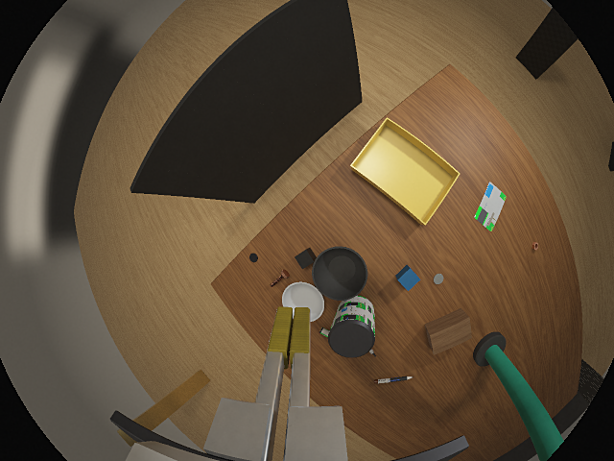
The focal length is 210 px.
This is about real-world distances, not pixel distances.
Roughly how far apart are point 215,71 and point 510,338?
953 mm

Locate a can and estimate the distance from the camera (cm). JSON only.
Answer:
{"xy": [353, 327], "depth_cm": 27.7}

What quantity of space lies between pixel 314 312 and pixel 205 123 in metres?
0.552

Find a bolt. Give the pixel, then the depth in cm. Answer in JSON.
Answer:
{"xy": [280, 278], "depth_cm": 41.1}

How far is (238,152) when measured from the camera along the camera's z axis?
681mm

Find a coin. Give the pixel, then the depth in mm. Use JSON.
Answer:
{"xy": [253, 257], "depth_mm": 439}

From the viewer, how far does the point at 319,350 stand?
0.412 m

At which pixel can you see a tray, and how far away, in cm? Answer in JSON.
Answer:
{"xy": [405, 170], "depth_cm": 34.0}

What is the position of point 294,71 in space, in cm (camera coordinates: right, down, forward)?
(-4.0, -48.7, 50.4)

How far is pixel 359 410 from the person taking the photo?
393mm

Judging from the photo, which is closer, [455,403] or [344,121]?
[455,403]

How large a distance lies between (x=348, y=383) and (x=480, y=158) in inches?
22.71

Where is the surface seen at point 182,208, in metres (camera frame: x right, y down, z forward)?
(-0.914, -0.159, 1.327)

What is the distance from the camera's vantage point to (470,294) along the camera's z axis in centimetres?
31.4

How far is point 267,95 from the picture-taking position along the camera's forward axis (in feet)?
1.749

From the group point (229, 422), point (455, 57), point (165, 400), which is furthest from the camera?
point (165, 400)

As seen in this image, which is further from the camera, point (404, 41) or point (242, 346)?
point (242, 346)

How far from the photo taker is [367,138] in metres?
0.358

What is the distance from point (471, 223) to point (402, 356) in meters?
0.313

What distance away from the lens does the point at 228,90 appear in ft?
1.401

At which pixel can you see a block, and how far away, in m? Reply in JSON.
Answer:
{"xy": [305, 257], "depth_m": 0.378}

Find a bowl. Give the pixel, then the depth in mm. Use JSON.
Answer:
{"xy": [340, 273], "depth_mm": 386}

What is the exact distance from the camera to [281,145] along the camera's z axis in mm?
840
